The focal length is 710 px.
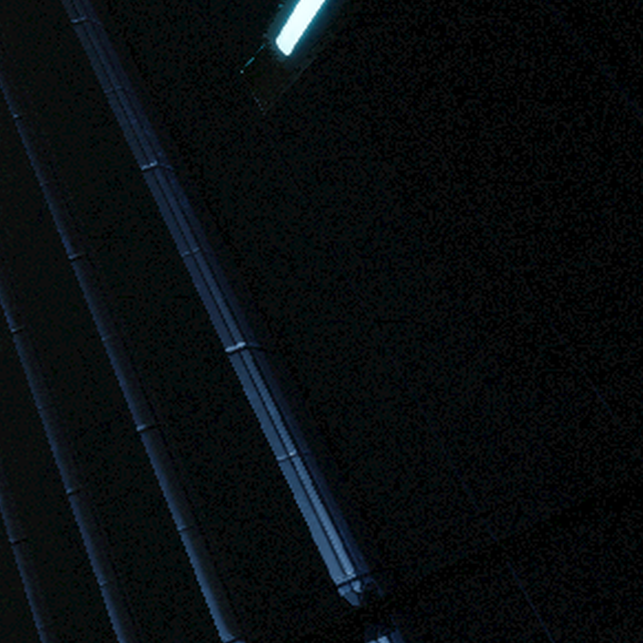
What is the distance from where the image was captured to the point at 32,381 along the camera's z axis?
5.44 m

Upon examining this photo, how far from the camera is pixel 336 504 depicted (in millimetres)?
3991

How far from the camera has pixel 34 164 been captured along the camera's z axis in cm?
563

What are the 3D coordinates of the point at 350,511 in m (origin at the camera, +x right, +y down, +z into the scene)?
(0.15, 1.12, 4.05)

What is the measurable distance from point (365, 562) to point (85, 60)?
409 cm

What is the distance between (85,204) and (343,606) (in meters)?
3.39

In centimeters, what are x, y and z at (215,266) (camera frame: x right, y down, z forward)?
(-71, -34, 463)

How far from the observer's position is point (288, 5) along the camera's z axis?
4451 mm

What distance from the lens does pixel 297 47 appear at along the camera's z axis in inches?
170

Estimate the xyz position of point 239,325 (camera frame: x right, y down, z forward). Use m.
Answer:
(-0.53, 0.05, 4.40)

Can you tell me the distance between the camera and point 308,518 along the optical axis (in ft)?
12.6

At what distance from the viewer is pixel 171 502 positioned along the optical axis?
4437 mm

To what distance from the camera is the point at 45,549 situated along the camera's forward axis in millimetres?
5127

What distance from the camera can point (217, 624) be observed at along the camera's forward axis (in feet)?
13.5
